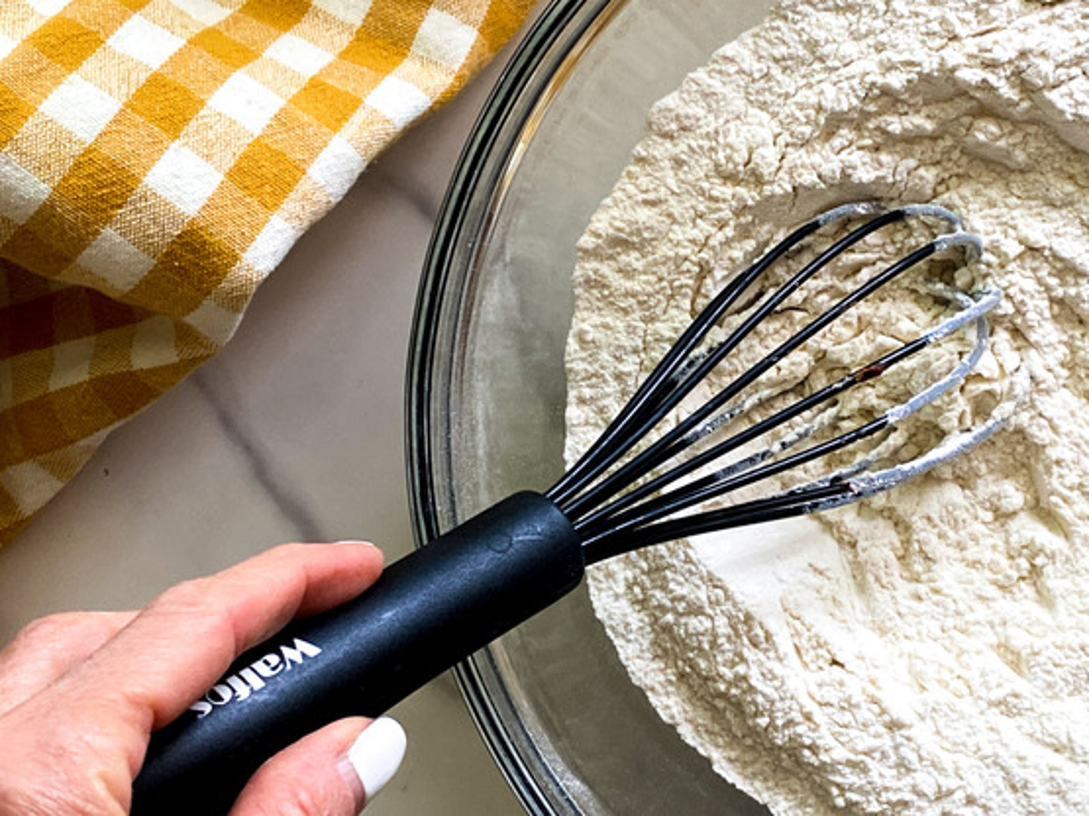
<question>Please work out how wide the whisk wire seen at 691,361 is. In mm, please. Reply in plain English.</question>
<answer>A gripper closing on the whisk wire seen at 691,361 needs an opening of about 51 mm.</answer>
<question>From the image, estimate how long the whisk wire seen at 691,361 really is. In mm, please. Reply in plain English.</question>
<answer>Measured along its longest side, the whisk wire seen at 691,361 is about 108 mm.</answer>
<question>how far away is the whisk wire seen at 691,361 from the camera in this shot
In mm, please. Reply in plain English.</question>
<answer>The depth of the whisk wire seen at 691,361 is 384 mm.</answer>
